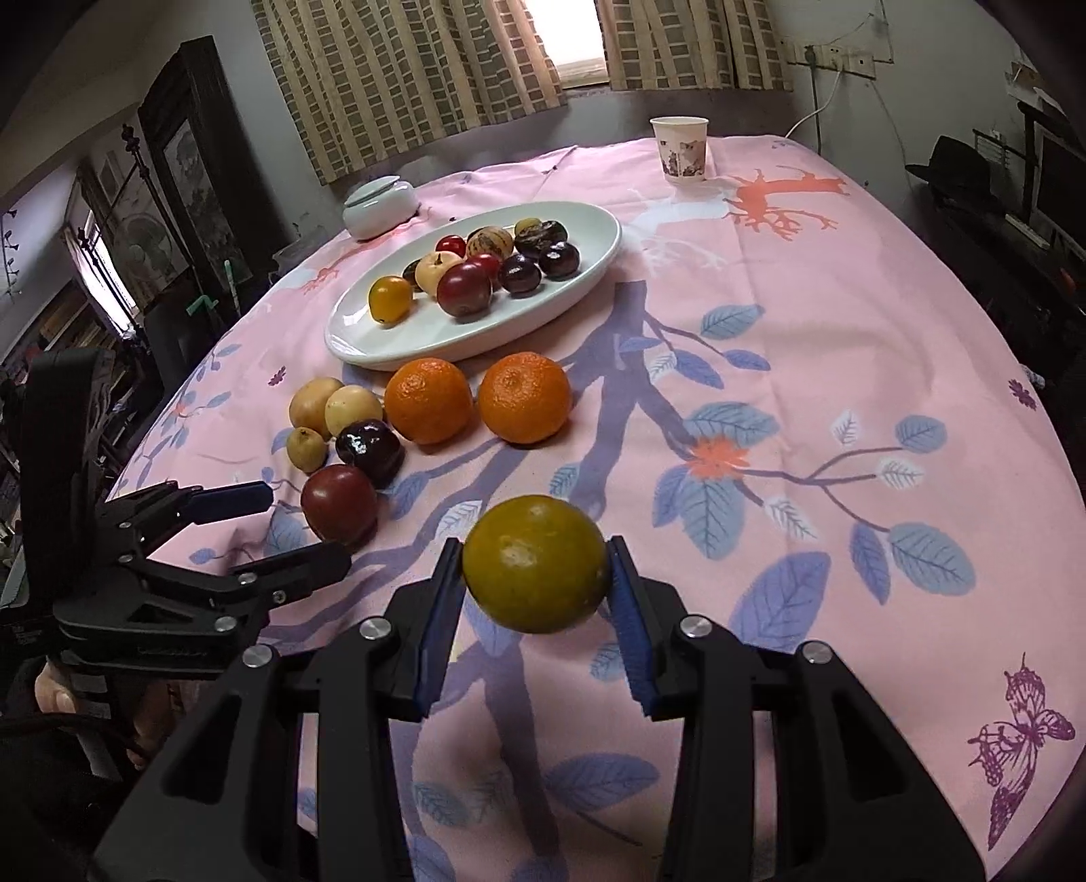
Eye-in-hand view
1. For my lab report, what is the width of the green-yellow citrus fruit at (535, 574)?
~3.9 centimeters
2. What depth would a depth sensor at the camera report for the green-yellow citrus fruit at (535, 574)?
~9.7 centimeters
